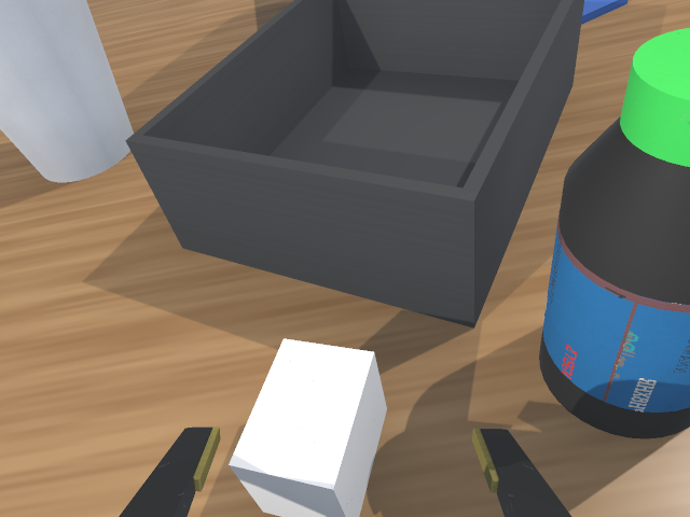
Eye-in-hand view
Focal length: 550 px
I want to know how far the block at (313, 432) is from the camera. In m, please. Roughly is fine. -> 0.14 metres
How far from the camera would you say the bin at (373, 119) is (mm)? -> 287 millimetres
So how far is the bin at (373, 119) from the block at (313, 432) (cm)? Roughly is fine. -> 19 centimetres
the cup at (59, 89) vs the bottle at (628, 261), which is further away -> the cup
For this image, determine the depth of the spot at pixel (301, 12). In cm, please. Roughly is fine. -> 28 centimetres
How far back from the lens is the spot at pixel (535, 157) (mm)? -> 225 millimetres
